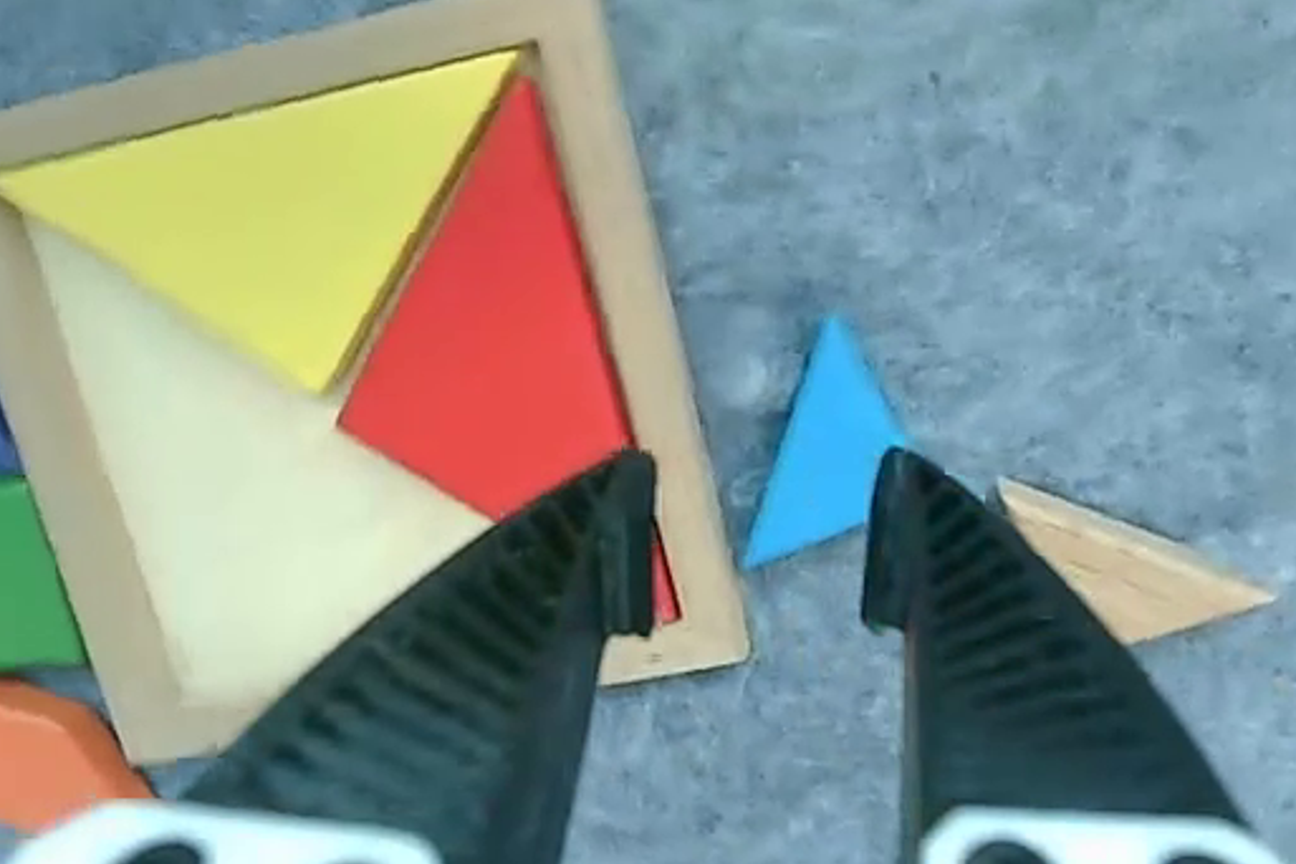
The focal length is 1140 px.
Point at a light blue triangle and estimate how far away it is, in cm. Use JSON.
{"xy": [840, 430], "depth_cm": 18.8}
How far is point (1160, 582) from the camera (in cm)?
18.8
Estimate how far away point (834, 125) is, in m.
0.189
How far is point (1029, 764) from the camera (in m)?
0.083
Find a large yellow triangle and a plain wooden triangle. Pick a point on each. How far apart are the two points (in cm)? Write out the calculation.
Large yellow triangle: at (274, 221), depth: about 19.4 cm
Plain wooden triangle: at (1148, 587), depth: about 18.8 cm
Gap in the image plane: about 15.8 cm
Depth gap = 19.4 - 18.8 = 0.6 cm
Total distance = sqrt(gap in the image plane^2 + depth gap^2) = sqrt(15.8^2 + 0.6^2) = 15.8 cm
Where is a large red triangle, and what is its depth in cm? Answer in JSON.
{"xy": [486, 387], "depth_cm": 19.6}
